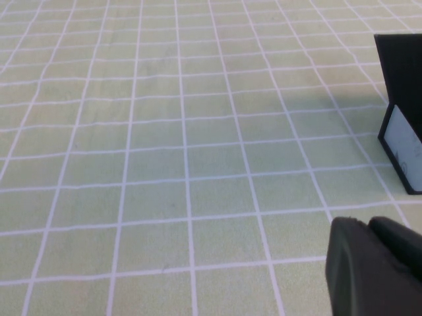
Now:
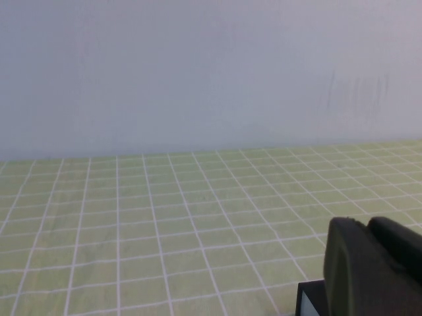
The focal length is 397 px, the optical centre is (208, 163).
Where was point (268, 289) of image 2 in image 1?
[342, 111]
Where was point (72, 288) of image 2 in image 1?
[135, 98]
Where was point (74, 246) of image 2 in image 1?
[134, 60]
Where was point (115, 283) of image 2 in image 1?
[179, 96]
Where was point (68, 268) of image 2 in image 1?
[130, 80]
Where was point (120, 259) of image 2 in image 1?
[182, 75]
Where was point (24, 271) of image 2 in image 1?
[86, 80]
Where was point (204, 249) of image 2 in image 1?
[271, 70]
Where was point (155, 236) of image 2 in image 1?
[218, 55]
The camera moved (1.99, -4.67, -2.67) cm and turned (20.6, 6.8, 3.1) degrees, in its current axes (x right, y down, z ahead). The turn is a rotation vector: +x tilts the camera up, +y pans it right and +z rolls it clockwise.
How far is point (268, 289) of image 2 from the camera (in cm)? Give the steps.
Same point in image 1: (342, 111)
Lens distortion: small
Corrected for the turn = (342, 111) rotated by (-20.6, -6.8, -3.1) degrees = (293, 249)
Shift in y = 249 − 289 = -40 px
Pixels from centre = 249 − 163 = 86 px
Depth = (focal length × move down − pixels from centre × move ahead) / shift = (397 × (-4.67) − 86 × (-2.67)) / (-40) = (-1853.99 − (-229.62)) / (-40) = -1624.37 / (-40) = 40.6 cm
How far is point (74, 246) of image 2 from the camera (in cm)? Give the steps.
Same point in image 1: (134, 60)
Lens distortion: small
Corrected for the turn = (134, 60) rotated by (-20.6, -6.8, -3.1) degrees = (84, 210)
Shift in y = 210 − 246 = -36 px
Pixels from centre = 210 − 163 = 47 px
Depth = (focal length × move down − pixels from centre × move ahead) / shift = (397 × (-4.67) − 47 × (-2.67)) / (-36) = (-1853.99 − (-125.49)) / (-36) = -1728.5 / (-36) = 48.0 cm
